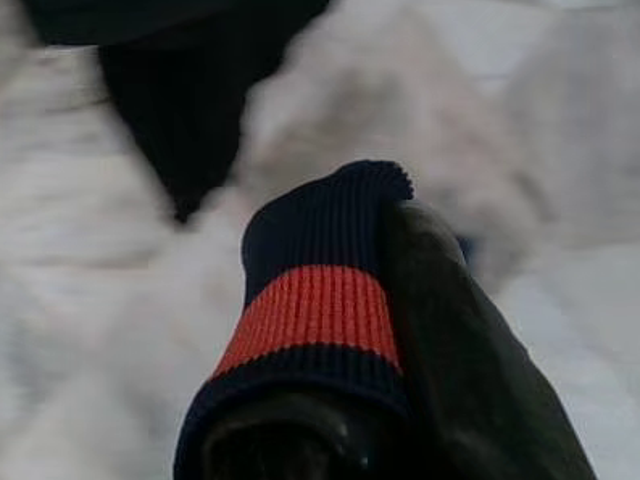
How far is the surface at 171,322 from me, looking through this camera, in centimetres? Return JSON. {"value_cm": 73.5}
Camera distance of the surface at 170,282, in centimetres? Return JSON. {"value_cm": 74.9}
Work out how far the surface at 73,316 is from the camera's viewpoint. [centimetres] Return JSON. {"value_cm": 73.4}
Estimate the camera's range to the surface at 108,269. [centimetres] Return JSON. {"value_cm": 75.2}
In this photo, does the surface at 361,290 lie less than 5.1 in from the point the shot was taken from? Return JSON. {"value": true}
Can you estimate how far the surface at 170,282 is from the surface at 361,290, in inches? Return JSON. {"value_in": 27.7}
